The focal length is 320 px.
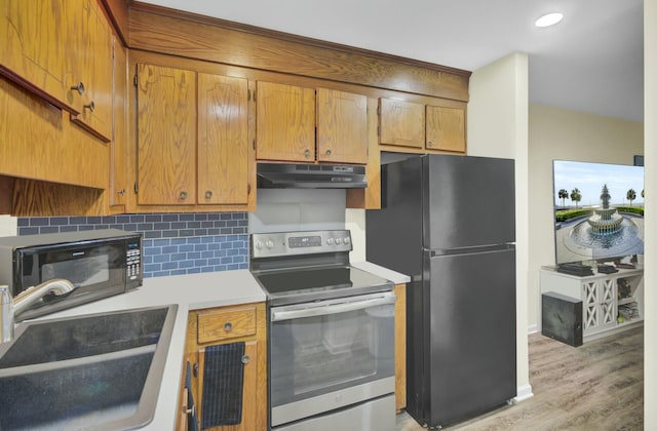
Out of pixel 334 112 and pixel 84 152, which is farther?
pixel 334 112

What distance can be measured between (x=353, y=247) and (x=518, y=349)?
137 centimetres

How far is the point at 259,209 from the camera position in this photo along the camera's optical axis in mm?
2215

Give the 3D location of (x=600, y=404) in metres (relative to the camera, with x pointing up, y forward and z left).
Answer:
(-1.30, 2.21, -1.87)

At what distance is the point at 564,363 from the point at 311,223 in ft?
8.33

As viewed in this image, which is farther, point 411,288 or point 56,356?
point 411,288

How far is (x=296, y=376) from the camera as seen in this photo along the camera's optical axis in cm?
169

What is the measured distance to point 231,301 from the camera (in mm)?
1583

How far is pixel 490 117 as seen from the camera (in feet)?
7.82

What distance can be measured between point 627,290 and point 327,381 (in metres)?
4.01

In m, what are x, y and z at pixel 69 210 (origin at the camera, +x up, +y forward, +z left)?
(0.02, 1.35, 1.09)

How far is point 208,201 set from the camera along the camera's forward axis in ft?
6.06

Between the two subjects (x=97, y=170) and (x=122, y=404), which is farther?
(x=97, y=170)

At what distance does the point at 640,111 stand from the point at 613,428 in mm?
3542

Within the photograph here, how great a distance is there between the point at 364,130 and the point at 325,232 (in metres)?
0.77

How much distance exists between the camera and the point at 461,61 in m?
2.36

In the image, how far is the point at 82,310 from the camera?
138 centimetres

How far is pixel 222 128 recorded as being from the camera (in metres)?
1.86

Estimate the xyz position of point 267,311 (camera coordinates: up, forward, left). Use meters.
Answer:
(-0.50, 1.66, 0.32)

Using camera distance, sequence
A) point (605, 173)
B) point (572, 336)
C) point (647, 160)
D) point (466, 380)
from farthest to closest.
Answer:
1. point (605, 173)
2. point (572, 336)
3. point (466, 380)
4. point (647, 160)

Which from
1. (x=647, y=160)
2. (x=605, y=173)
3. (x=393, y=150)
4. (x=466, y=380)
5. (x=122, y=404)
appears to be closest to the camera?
(x=122, y=404)

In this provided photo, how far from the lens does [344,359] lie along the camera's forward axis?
1.79 m

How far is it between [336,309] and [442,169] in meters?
1.02
